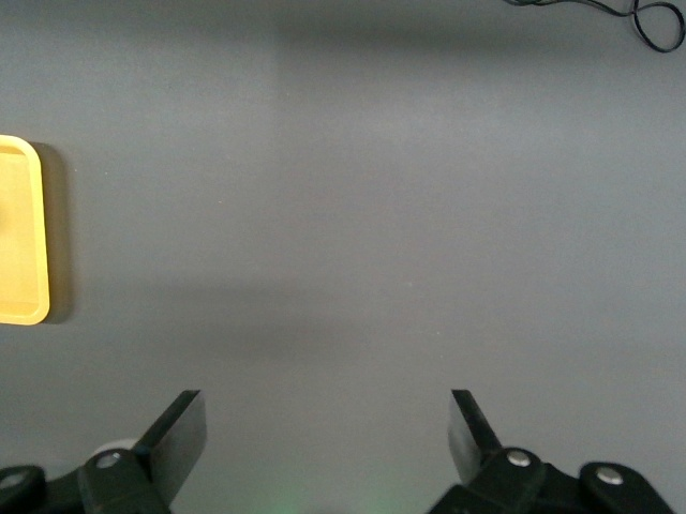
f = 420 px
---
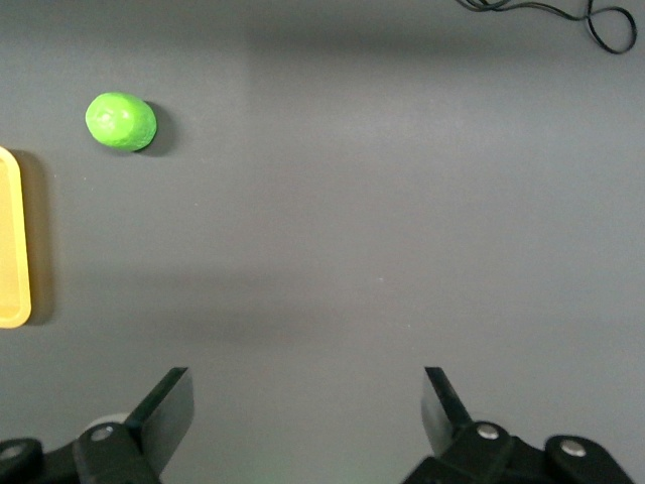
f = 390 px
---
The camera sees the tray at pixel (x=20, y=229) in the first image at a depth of 0.588 m.
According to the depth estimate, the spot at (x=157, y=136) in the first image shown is 0.560 m from the camera.
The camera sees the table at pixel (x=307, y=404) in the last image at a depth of 0.624 m.
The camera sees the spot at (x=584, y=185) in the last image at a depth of 0.553 m.
